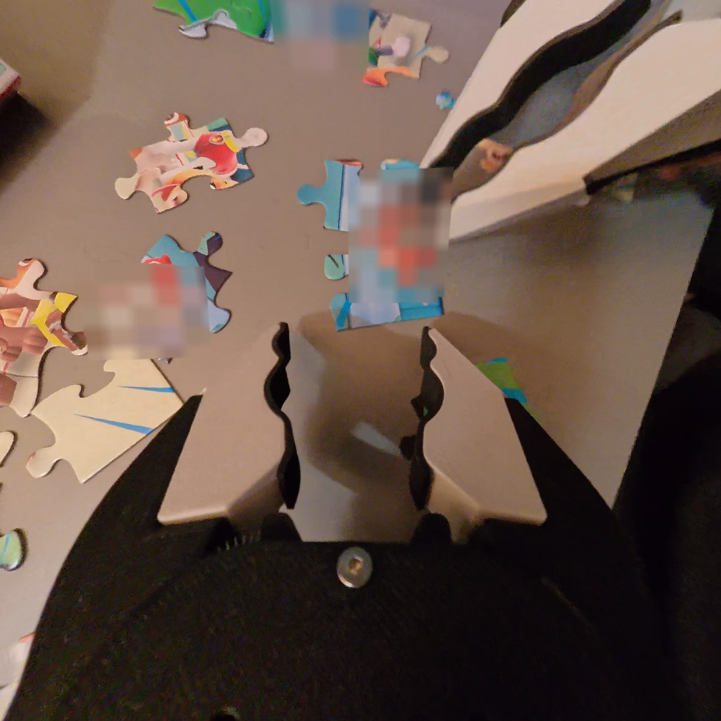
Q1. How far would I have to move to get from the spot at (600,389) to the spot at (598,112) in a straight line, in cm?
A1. 12.9 cm.

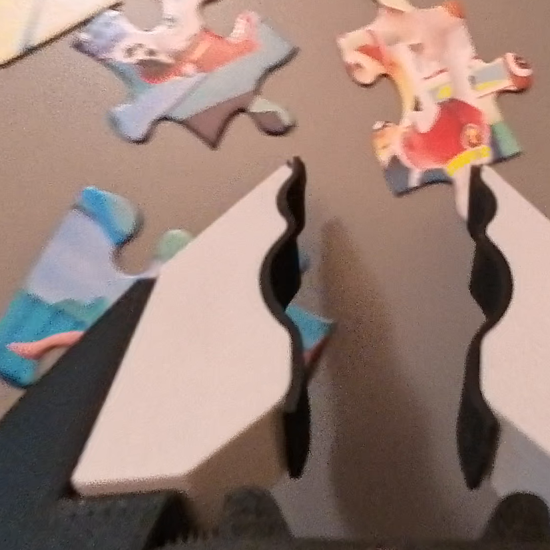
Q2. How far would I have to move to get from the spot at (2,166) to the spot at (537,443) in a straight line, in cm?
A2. 17.7 cm.

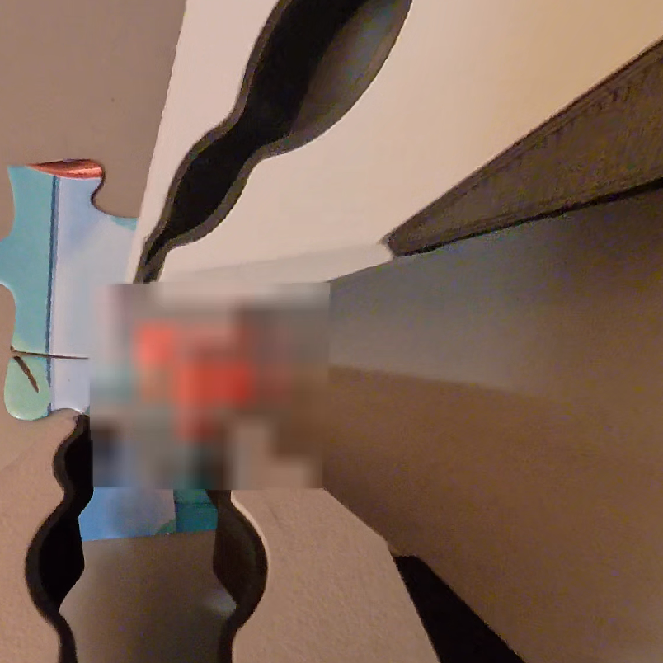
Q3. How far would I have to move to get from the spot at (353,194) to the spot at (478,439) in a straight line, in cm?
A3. 7.7 cm.

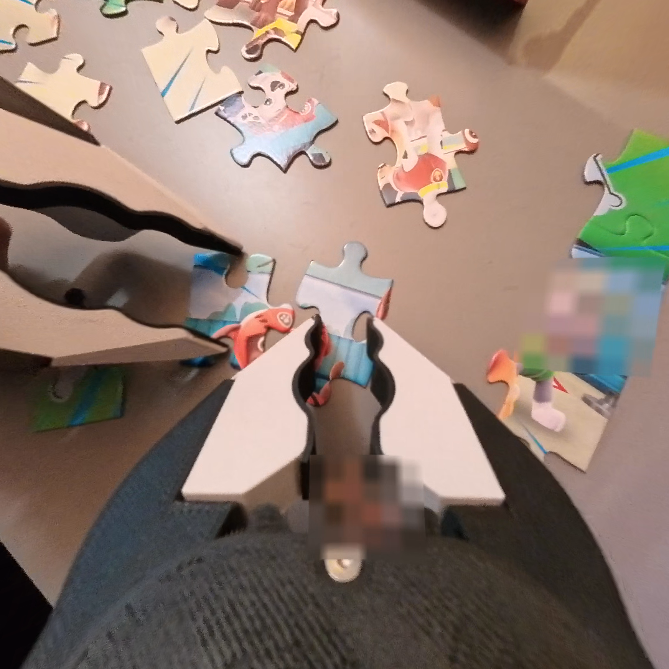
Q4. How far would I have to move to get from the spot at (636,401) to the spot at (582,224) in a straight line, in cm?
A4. 9.0 cm.

